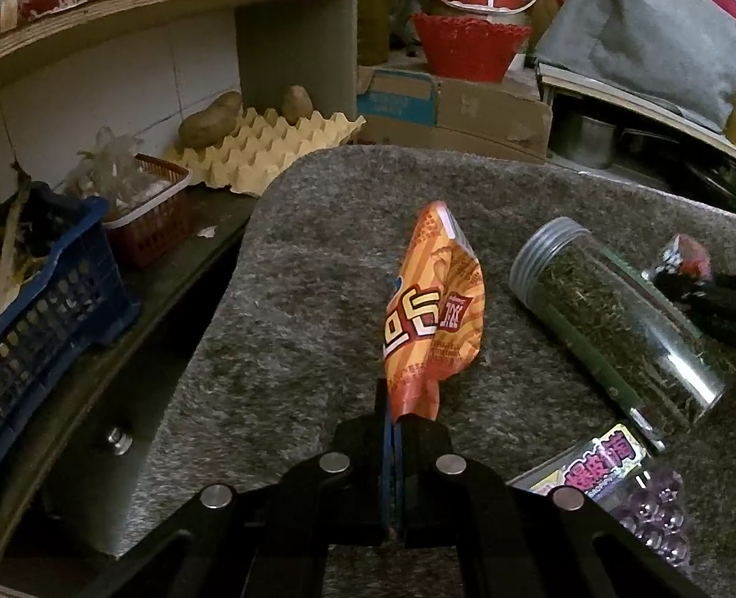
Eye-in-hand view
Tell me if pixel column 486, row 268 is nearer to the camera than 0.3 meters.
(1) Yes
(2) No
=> (1)
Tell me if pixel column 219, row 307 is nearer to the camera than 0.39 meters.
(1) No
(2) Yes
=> (2)
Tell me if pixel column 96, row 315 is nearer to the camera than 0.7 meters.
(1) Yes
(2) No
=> (1)
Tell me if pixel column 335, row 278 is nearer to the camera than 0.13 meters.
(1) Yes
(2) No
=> (2)
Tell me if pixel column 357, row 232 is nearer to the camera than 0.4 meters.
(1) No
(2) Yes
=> (2)
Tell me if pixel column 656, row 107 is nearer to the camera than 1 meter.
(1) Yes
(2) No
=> (1)
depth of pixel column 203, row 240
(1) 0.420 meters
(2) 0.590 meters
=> (1)
